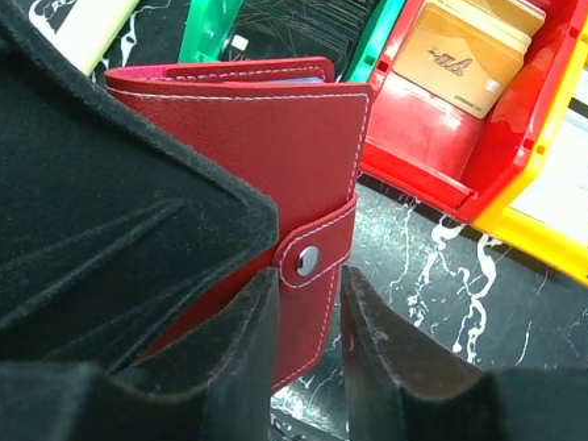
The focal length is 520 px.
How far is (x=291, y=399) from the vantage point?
39.5 centimetres

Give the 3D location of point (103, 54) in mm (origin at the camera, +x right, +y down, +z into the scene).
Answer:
(-138, -120, 375)

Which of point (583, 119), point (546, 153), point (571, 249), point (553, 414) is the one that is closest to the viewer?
point (553, 414)

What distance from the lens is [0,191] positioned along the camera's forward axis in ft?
0.272

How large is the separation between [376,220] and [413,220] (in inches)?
1.20

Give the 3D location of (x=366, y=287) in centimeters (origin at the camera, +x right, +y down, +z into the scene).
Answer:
(1.8, 1.6, 12.7)

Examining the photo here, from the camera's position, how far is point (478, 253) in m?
0.417

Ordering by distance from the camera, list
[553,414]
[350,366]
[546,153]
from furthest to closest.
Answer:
[546,153], [350,366], [553,414]

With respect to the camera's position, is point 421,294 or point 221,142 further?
point 421,294

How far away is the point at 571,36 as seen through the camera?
0.354 meters

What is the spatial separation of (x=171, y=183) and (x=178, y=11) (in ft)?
1.100

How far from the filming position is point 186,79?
12.0 cm

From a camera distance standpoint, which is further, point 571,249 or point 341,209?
point 571,249

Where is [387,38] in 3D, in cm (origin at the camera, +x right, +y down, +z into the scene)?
(6.2, -12.0, 33.5)

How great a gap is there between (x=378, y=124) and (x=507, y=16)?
0.126 metres

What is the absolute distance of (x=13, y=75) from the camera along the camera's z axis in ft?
0.252

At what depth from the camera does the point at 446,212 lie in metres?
0.382

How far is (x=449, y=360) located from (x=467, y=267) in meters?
0.353

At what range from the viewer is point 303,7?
0.388 m

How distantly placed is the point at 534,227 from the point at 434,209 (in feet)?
0.252

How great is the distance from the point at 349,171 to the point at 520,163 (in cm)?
23.0

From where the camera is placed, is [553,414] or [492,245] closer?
[553,414]

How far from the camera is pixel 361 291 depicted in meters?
0.121
